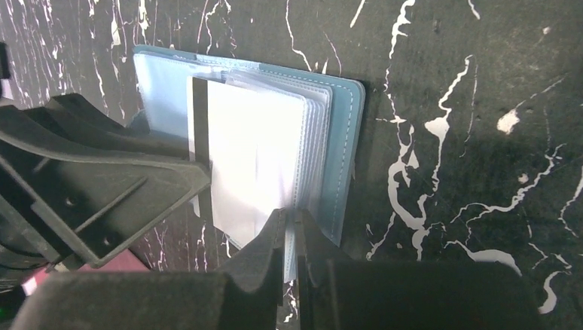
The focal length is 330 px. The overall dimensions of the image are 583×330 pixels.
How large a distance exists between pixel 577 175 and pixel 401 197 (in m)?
0.05

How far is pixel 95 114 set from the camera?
0.698ft

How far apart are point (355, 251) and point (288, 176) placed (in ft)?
0.16

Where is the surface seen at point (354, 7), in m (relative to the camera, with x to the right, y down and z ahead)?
(0.024, -0.059, 0.123)

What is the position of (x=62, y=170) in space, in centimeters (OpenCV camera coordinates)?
(-12.1, 0.3, 17.3)

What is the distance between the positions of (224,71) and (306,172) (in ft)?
0.22

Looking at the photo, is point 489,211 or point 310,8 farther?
point 310,8

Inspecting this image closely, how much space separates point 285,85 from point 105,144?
12.7 centimetres

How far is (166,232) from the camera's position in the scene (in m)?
0.28

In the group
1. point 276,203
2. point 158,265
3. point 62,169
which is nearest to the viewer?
point 276,203

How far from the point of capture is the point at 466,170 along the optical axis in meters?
0.11

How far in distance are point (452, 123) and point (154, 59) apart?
0.533 feet

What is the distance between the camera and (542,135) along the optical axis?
94 mm

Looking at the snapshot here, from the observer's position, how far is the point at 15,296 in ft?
0.79

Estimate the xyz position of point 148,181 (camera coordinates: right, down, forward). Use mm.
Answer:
(-75, 9, 172)

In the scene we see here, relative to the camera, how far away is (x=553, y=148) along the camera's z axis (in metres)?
0.09

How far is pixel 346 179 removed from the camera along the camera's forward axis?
0.14 meters

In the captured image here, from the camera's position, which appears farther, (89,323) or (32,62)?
(32,62)

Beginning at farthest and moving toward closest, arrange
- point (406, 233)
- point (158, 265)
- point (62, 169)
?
point (158, 265)
point (62, 169)
point (406, 233)

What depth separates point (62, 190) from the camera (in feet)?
0.56

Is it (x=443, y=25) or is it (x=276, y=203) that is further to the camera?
(x=276, y=203)

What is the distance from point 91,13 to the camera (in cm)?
27.3
